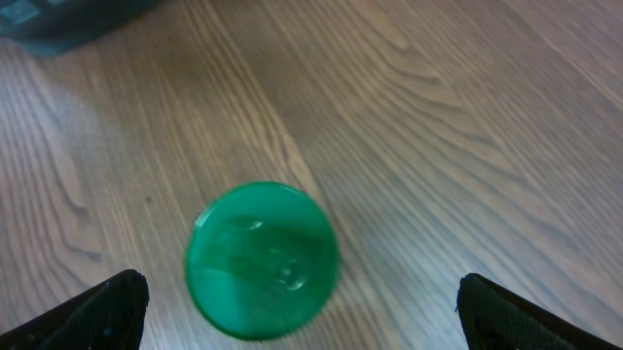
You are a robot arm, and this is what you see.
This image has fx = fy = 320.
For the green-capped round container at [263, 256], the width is 6.4 cm.
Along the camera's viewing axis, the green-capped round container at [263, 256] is 13.1 cm out.
